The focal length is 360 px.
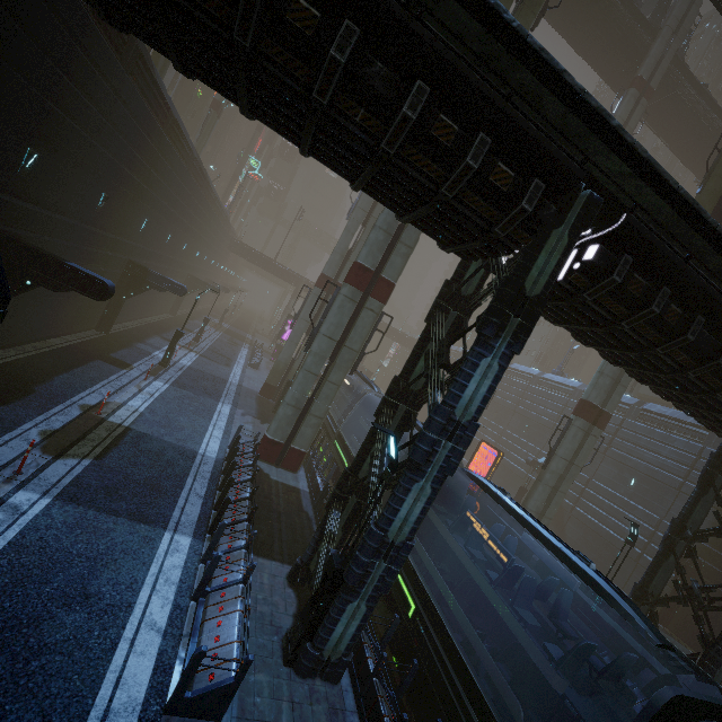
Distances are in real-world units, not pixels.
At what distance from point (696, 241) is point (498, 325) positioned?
442cm

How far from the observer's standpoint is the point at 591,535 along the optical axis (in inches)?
1169

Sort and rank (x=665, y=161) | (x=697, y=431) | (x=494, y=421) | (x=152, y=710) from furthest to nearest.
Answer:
(x=665, y=161), (x=494, y=421), (x=697, y=431), (x=152, y=710)

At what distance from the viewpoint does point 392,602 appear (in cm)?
1058

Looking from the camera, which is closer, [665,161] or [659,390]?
[659,390]

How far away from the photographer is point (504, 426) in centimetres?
4338

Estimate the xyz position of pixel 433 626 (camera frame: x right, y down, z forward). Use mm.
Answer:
(1784, 6514, 8852)

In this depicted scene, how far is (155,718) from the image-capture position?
19.6 ft

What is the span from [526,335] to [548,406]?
3581cm

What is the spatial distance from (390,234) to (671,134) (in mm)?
41532

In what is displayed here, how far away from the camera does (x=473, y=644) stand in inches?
313

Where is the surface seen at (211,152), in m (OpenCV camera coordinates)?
(-25.30, -35.22, 61.09)

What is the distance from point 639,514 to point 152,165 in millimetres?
39771

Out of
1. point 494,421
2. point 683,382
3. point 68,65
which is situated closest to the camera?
point 683,382

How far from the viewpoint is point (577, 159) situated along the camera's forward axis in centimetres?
663

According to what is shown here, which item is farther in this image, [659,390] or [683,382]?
[659,390]

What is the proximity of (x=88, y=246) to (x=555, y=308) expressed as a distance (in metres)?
20.4

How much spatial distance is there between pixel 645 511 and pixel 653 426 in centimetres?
688

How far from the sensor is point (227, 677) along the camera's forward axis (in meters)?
6.44

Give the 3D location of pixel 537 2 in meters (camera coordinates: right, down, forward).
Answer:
(7.89, -16.00, 16.12)

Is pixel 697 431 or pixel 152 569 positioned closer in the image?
pixel 152 569

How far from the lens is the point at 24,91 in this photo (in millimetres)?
9914

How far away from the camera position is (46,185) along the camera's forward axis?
42.0 ft
